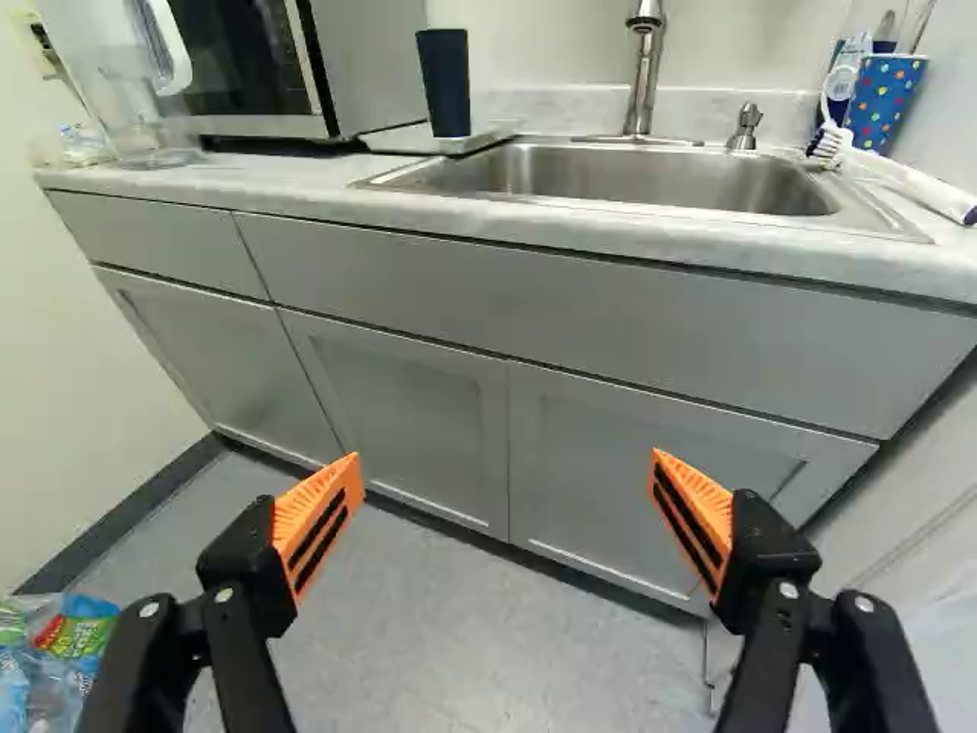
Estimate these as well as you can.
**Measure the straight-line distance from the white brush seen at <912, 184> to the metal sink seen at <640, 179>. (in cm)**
~41.6 centimetres

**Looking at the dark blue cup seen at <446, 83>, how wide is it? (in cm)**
It's about 7.6 centimetres across.

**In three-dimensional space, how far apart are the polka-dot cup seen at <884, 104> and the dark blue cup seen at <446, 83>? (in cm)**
My estimate is 68.9 centimetres.

